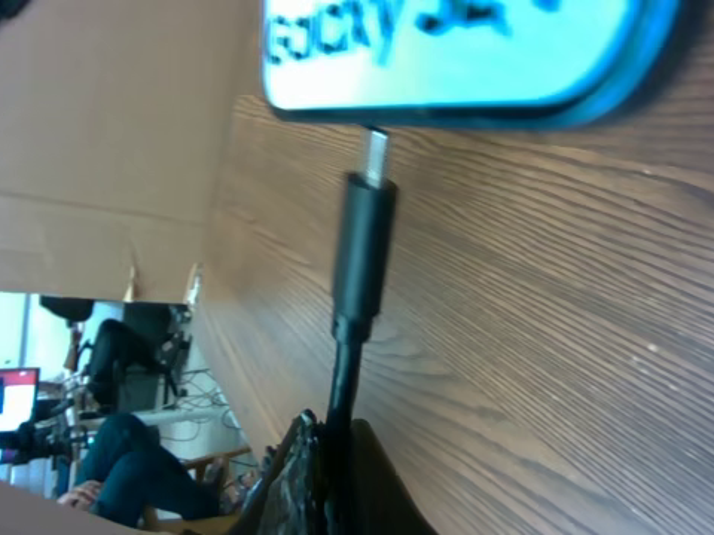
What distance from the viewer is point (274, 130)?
0.64 metres

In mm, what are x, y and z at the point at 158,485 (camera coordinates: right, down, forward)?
(-747, 819, 1788)

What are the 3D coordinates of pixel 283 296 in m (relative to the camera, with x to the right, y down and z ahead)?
(-0.088, 0.034, 0.574)

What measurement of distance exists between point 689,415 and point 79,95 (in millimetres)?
771

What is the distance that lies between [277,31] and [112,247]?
775mm

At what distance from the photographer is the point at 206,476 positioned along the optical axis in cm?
230.1

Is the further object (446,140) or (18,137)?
(18,137)

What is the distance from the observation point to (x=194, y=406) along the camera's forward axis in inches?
128.31

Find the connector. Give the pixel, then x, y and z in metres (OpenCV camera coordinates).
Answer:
(366,245), at (0.002, -0.004, 0.083)

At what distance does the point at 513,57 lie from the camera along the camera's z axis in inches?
1.75

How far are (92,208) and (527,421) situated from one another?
0.69 meters

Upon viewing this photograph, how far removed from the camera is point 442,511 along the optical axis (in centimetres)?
34.0

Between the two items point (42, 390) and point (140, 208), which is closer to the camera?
point (140, 208)

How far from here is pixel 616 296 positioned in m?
0.25

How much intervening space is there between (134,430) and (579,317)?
212.2cm

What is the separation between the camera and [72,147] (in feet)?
2.25

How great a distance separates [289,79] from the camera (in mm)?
83

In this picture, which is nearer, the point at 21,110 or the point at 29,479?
the point at 21,110
